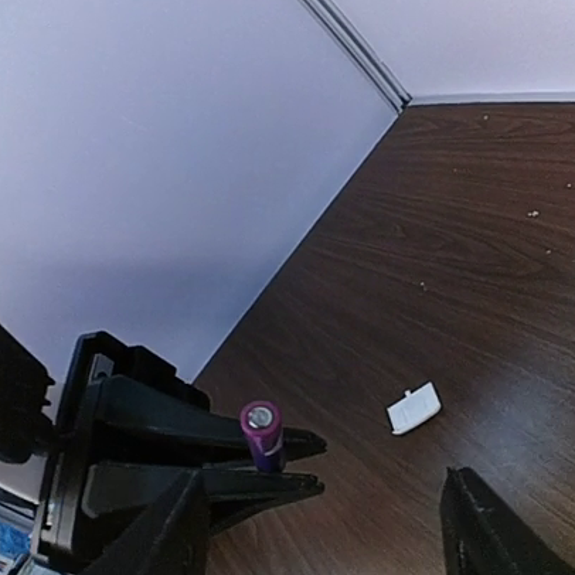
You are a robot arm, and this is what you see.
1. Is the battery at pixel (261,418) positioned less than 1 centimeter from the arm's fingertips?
no
